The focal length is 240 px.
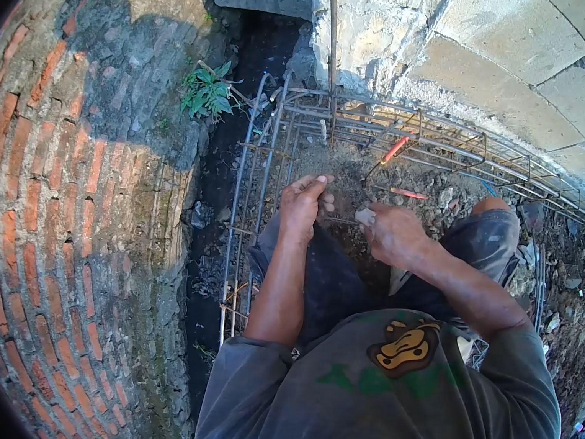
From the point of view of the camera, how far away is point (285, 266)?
0.351m

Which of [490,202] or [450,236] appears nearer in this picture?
[490,202]

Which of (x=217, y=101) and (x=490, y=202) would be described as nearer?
(x=490, y=202)

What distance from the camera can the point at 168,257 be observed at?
819 millimetres

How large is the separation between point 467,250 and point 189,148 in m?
0.937

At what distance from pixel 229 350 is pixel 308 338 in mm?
159

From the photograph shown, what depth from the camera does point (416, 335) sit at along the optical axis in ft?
0.875

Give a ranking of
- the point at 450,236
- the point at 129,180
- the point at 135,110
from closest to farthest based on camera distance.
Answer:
1. the point at 450,236
2. the point at 135,110
3. the point at 129,180

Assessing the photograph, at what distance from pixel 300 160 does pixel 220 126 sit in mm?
566

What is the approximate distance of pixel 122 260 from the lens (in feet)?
2.138

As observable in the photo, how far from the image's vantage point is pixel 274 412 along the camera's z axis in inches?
7.02

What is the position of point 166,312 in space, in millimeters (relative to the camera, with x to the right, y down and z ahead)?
(-534, 388, 834)

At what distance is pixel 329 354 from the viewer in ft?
0.931

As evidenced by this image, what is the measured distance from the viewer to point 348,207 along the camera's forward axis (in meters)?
0.693

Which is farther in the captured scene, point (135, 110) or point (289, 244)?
point (135, 110)

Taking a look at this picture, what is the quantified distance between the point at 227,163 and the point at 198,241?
1.229ft

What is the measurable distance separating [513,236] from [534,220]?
656 millimetres

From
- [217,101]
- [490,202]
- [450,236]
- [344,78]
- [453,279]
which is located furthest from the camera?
[217,101]

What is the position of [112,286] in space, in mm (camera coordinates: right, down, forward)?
(-616, 229, 605)

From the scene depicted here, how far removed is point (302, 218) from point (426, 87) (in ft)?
1.395

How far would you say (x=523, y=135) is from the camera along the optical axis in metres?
0.391

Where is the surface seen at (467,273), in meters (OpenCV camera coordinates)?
(0.233, 0.076, 0.248)

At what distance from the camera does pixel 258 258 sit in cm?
44.9
